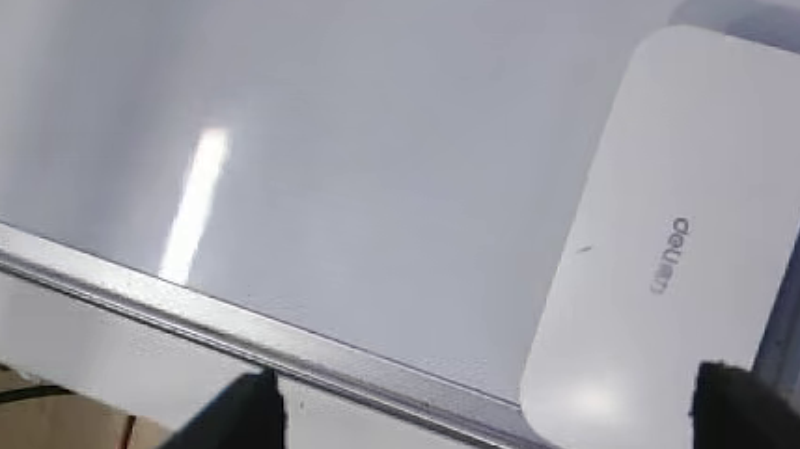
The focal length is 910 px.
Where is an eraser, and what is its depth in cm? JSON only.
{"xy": [685, 256], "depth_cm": 25.4}
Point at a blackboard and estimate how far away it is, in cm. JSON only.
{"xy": [411, 43], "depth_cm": 31.8}
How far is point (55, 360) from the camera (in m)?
0.35
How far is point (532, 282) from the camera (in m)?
0.30
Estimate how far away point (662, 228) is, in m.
0.26
